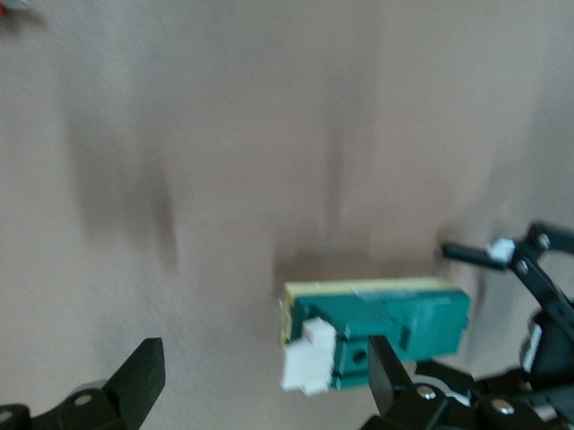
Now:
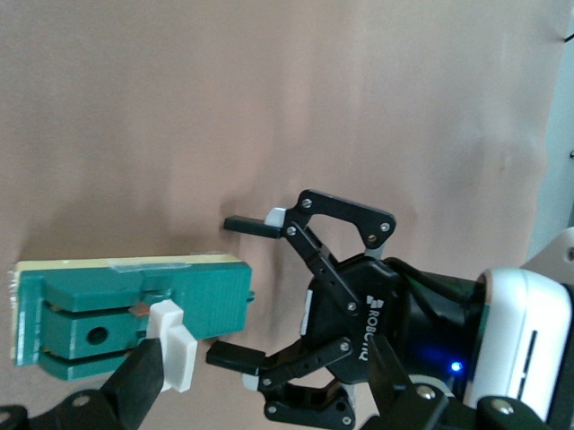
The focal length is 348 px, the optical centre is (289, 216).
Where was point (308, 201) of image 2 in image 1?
[546, 237]
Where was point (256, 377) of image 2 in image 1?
[467, 398]
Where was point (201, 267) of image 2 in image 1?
[426, 295]
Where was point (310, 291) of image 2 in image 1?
[538, 327]
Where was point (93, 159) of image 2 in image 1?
[341, 199]
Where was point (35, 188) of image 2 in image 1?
[300, 226]
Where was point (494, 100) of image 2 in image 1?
out of view
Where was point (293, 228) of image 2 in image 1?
[524, 264]
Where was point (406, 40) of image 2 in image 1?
out of view
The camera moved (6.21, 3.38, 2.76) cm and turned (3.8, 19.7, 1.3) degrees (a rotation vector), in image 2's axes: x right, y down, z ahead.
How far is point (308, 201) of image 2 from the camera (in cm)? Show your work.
In image 1: (546, 237)
Lens distortion: small
Corrected for the turn = (546, 237) rotated by (-3.8, -19.7, -1.3) degrees = (395, 252)
Parallax in x = 395 - 308 = 87 px
Pixels from centre = 395 - 289 = 106 px
Depth = (focal length * move right - pixels from centre * move ahead) / parallax = (348 * 6.21 - 106 * 2.76) / 87 = (2161.08 - 292.56) / 87 = 1868.52 / 87 = 21.5 cm
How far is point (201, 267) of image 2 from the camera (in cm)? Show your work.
In image 1: (426, 295)
Lens distortion: small
Corrected for the turn = (426, 295) rotated by (-3.8, -19.7, -1.3) degrees = (303, 312)
Parallax in x = 303 - 201 = 102 px
Pixels from centre = 303 - 289 = 14 px
Depth = (focal length * move right - pixels from centre * move ahead) / parallax = (348 * 6.21 - 14 * 2.76) / 102 = (2161.08 - 38.64) / 102 = 2122.44 / 102 = 20.8 cm
